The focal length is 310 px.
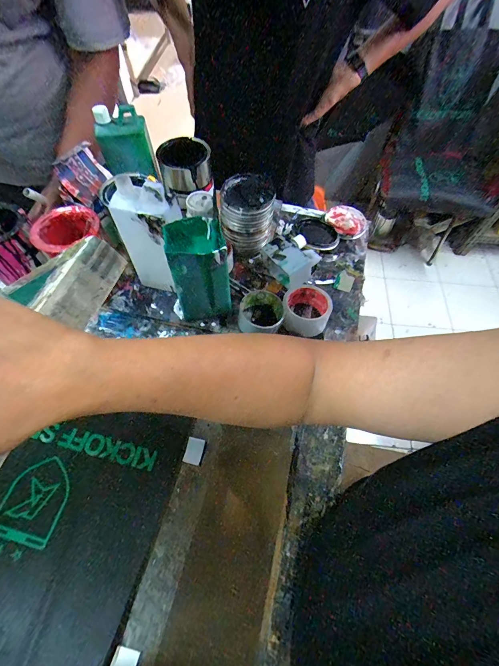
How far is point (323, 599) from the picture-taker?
0.402 meters

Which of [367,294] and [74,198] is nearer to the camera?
[74,198]

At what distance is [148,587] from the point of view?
1.364 feet

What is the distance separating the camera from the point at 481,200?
170.2 cm

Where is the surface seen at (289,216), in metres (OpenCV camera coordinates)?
(0.100, -0.291, 0.788)

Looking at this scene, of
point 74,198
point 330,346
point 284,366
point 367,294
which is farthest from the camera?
point 367,294

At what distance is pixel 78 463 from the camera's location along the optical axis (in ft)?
1.590

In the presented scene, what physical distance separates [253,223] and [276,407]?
1.381ft

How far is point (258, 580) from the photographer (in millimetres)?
422

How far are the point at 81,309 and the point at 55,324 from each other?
45mm

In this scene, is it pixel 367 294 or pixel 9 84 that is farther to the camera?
pixel 367 294

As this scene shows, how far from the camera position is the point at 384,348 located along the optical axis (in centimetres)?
28.8

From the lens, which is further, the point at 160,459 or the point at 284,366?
the point at 160,459

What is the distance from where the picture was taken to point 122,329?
60.7 cm

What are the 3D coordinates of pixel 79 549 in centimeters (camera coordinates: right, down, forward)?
(-23.7, 30.3, 43.8)

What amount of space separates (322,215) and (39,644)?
0.888m

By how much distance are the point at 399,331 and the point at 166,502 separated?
58.87 inches

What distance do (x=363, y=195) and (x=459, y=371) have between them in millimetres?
1858

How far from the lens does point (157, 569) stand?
1.396ft

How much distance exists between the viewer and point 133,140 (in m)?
0.614

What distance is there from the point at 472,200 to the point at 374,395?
6.728 feet

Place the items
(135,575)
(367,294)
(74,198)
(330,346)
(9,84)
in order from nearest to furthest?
(330,346), (135,575), (74,198), (9,84), (367,294)

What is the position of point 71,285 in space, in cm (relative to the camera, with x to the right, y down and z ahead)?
(-13.9, -3.7, 24.5)
